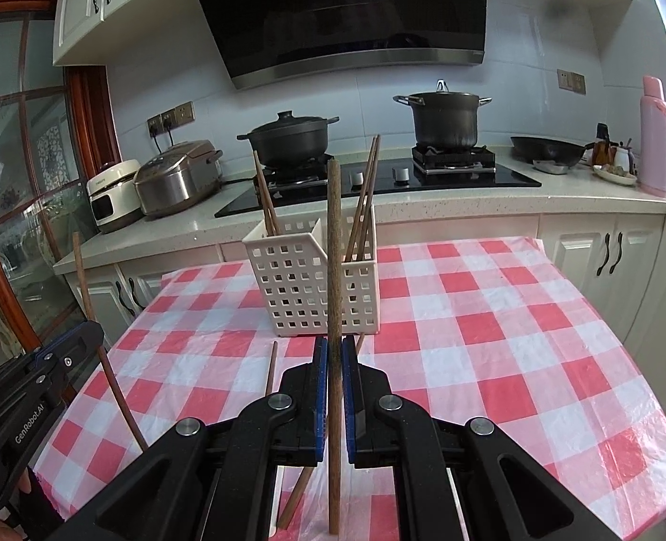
Which is farther out, the white basket at (313,288) or the spot at (143,142)? Answer in a sentence. The spot at (143,142) is further.
Measure the straight-line distance from the checked tablecloth at (498,321) to the spot at (439,134). Tell me briefly. Approximately 0.547 m.
Please determine how far apart the spot at (305,413) and the white basket at (313,288) are. Tell me briefly. Estimated: 0.266 m.
Give me the depth of the checked tablecloth at (498,321). Answer in a sentence. The camera is 0.339 m from the checked tablecloth at (498,321).
The spot at (537,85) is it farther from camera than the spot at (113,399)? Yes.
At what distance from the camera does the spot at (439,134) appear? Tell me briefly. Depth: 0.677 m.
For this image, determine the depth of the spot at (305,413). Tell me briefly. Approximately 0.076 m.
Compute the norm of the vector from the spot at (376,498) to the spot at (113,399). Tell me briefly. Roughly 0.369 m in a straight line.
